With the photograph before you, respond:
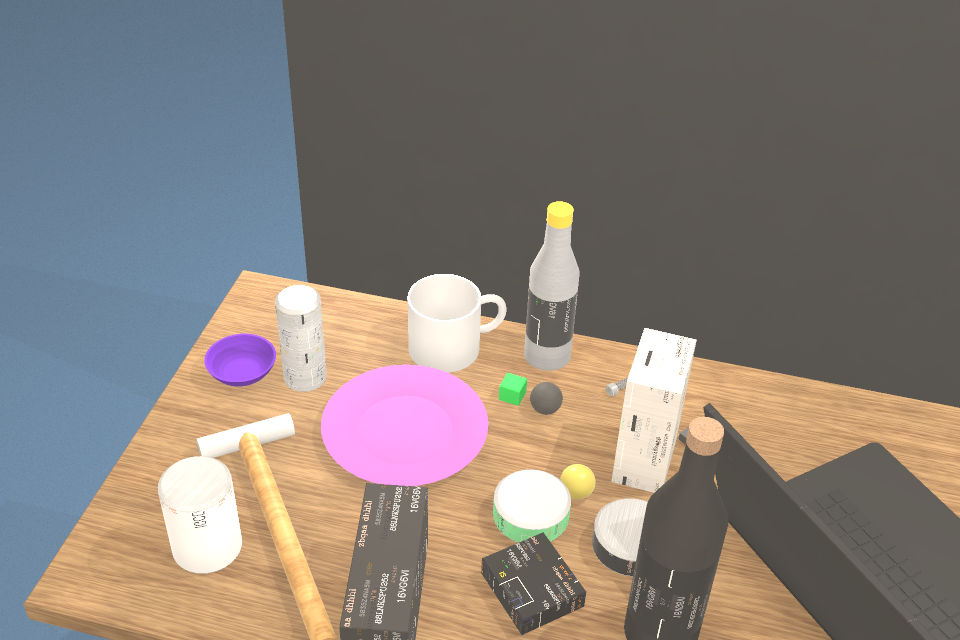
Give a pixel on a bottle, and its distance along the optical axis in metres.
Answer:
(552, 294), 1.412 metres

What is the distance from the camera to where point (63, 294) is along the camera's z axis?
264.8 cm

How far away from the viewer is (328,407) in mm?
1414

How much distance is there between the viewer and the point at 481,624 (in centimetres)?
121.1

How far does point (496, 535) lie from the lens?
129.7 cm

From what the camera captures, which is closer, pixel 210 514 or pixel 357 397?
pixel 210 514

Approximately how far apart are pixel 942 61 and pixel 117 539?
111.6 cm

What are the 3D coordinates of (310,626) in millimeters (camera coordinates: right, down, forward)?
(-169, 306, 1178)

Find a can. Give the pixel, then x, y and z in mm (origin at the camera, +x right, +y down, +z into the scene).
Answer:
(531,505), at (56, 202, 1285)

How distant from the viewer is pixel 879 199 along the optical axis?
1578 mm

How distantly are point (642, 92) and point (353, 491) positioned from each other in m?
0.654

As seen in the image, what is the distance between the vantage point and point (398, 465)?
1363 millimetres

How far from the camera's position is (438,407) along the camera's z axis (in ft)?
4.710

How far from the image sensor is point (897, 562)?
4.162 ft

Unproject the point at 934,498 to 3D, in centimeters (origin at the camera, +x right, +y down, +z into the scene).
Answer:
(51.7, 20.3, 133.9)

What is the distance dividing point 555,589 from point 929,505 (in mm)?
451

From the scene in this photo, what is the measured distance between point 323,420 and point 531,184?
51.2 cm

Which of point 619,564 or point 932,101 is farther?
point 932,101
